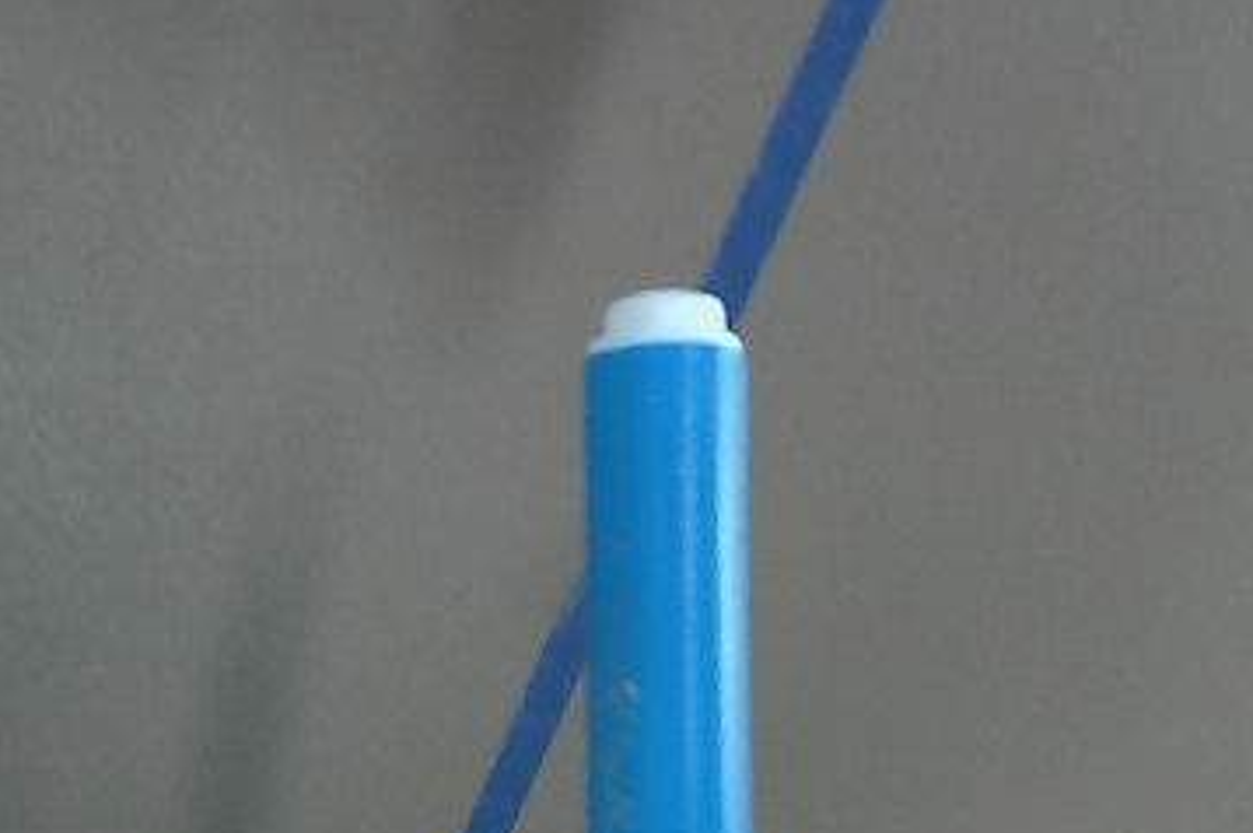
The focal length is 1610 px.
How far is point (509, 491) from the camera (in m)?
0.30
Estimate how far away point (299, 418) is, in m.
0.28
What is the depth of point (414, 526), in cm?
29.8
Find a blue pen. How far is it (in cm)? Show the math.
Location: (663, 372)
Endpoints: (590, 813), (748, 811)
Apparent size = √((748 − 590)² + (813 − 811)²) = 158 px
Actual size ≈ 1.4 cm
Distance = focal length × actual size / apparent size = 1610 × 1.4 / 158 = 14.3 cm
